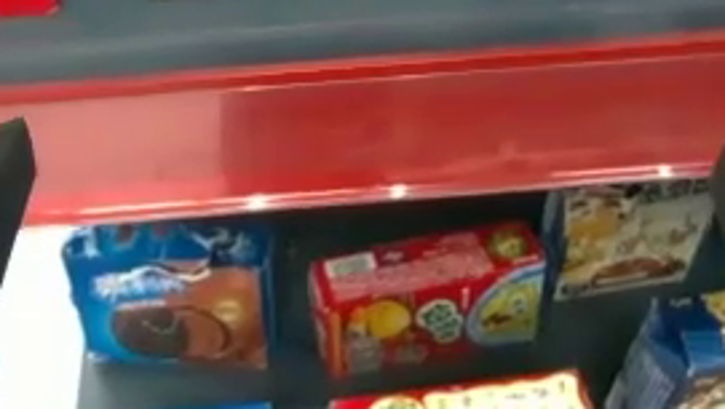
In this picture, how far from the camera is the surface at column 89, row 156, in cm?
21.0 cm
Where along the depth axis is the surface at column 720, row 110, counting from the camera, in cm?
23.1 cm
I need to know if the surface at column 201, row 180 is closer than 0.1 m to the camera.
no
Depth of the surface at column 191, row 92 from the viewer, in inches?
8.1 in
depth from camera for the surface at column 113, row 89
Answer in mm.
203 mm
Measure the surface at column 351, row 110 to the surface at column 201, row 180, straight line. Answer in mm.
41 mm
